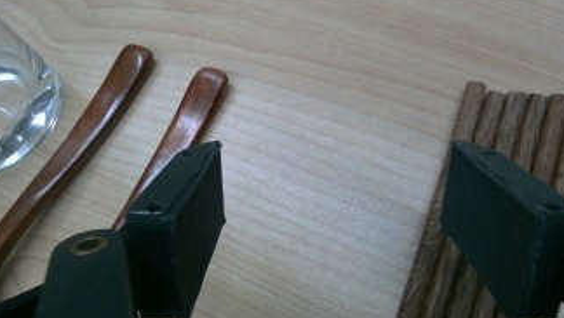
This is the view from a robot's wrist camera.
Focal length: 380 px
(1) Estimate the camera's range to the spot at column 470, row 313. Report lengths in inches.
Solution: The camera is 4.5 in from the spot at column 470, row 313.
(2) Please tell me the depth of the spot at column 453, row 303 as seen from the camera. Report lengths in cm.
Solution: I'd say 11.5 cm.
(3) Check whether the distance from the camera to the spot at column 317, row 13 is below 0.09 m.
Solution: No.
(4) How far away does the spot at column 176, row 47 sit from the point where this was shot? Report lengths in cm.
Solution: The spot at column 176, row 47 sits about 17.8 cm away.
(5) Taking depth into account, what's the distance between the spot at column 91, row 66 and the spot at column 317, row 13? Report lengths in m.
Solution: My estimate is 0.110 m.
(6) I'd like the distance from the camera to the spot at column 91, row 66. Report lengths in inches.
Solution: Maybe 7.2 in.
